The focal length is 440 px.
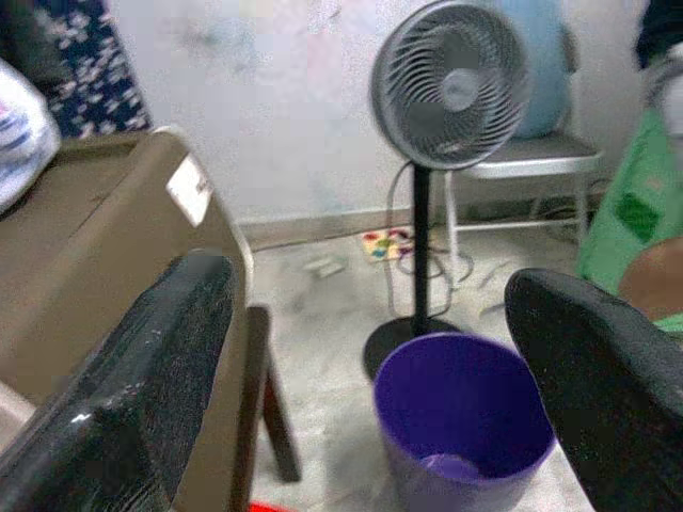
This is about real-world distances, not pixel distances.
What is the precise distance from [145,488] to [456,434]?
2.929 ft

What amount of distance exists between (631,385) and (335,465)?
93.1 centimetres

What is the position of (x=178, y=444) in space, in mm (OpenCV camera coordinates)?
(-28, 31, 73)

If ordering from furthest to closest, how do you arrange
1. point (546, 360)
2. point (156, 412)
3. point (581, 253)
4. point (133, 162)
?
1. point (581, 253)
2. point (133, 162)
3. point (546, 360)
4. point (156, 412)

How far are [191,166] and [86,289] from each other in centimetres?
26.1

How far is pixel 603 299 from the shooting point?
0.252 ft

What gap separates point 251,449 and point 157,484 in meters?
0.446

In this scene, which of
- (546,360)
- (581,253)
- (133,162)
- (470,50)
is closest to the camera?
(546,360)

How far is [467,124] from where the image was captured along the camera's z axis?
0.703 metres

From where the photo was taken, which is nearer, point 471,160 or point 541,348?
point 541,348

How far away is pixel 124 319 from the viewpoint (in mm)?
68

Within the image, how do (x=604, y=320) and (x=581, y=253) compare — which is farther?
(x=581, y=253)

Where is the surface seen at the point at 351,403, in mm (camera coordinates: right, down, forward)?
(20, 341, 1011)

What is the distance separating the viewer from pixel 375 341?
1140 mm

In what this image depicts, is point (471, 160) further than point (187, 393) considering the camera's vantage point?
Yes

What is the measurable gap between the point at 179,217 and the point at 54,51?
645 millimetres

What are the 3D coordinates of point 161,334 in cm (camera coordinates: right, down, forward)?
(-2.7, 1.1, 6.5)

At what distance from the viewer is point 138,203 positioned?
0.341 m

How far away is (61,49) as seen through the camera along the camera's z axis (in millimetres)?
989

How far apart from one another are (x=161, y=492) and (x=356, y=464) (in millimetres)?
914

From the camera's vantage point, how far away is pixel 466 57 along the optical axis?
666mm

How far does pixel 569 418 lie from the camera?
80mm

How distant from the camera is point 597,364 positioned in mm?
70
